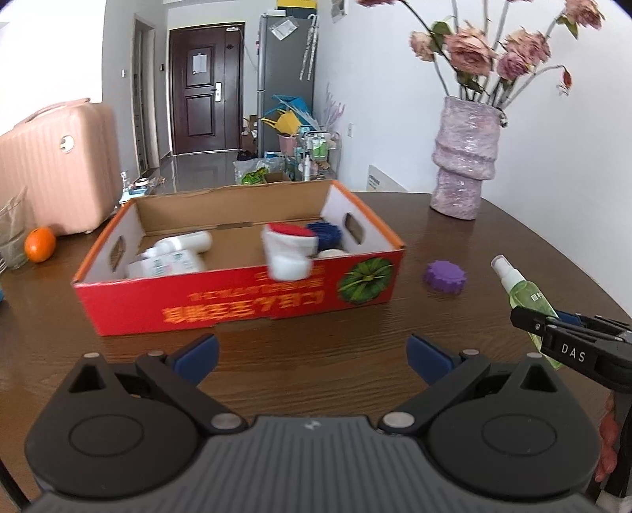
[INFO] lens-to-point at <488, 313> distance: 313 mm
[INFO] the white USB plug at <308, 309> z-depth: no white USB plug visible
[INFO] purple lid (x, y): <444, 276>
